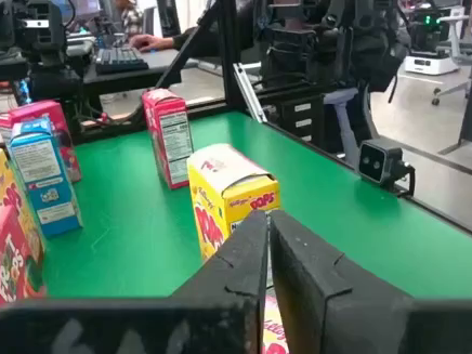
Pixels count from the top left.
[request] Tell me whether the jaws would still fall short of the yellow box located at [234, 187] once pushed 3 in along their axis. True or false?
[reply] True.
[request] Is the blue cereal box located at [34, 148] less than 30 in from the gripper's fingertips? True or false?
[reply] True.
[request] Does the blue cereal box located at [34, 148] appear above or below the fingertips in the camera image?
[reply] Above.
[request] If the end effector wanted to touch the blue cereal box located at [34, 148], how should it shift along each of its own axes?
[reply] 8.7 in left, 2.1 in down, 9.8 in forward.
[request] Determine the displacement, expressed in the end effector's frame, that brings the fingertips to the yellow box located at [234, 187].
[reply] 0.4 in left, 1.3 in down, 4.1 in forward.
